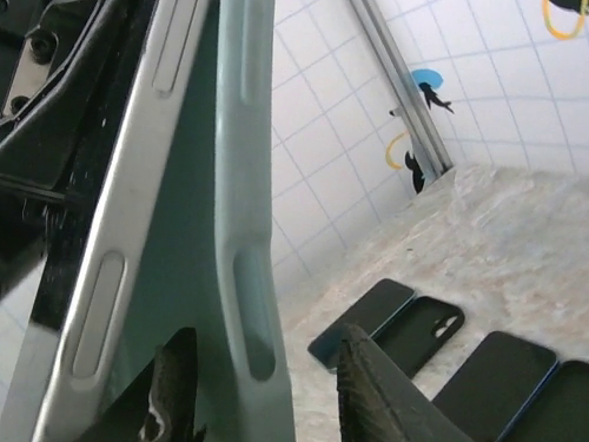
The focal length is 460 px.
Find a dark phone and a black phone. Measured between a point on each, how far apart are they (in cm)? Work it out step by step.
Dark phone: pixel (488, 393), depth ≈ 40.4 cm
Black phone: pixel (577, 420), depth ≈ 35.2 cm
Difference across the image ≈ 4.3 cm
Depth difference = 40.4 - 35.2 = 5.2 cm
Straight-line distance = sqrt(difference across the image^2 + depth difference^2) = sqrt(4.3^2 + 5.2^2) = 6.7 cm
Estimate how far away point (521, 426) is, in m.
0.37
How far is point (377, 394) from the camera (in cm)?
6.6
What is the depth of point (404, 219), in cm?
75.7
